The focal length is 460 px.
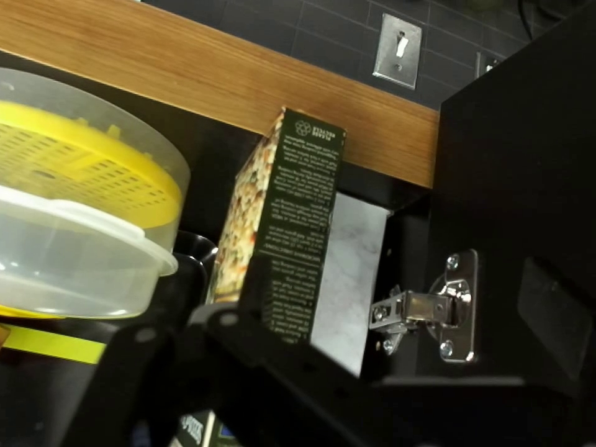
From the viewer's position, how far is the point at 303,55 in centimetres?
62.5

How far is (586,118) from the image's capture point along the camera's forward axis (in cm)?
17.6

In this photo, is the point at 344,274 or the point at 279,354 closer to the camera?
the point at 279,354

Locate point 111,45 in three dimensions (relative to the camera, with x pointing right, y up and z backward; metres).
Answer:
(-0.100, 0.096, -0.249)

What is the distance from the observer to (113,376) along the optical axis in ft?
0.31

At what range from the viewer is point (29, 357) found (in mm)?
423

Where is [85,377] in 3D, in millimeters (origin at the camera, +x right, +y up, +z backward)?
(-196, -143, -430)

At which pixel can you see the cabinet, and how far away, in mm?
(165, 59), 256 mm

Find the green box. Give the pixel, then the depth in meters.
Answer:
(302, 216), 0.208 meters

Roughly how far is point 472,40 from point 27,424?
77.1cm

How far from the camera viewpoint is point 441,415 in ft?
0.27

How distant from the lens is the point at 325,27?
647 millimetres

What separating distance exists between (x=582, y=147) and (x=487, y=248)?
2.29 inches

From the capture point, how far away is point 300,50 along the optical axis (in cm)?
62.6

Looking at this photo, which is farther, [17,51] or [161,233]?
[161,233]

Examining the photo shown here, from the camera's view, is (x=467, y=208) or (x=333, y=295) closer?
(x=467, y=208)

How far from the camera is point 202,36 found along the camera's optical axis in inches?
10.50

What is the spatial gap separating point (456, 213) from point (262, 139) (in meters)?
0.11

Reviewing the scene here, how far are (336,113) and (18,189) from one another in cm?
17.6
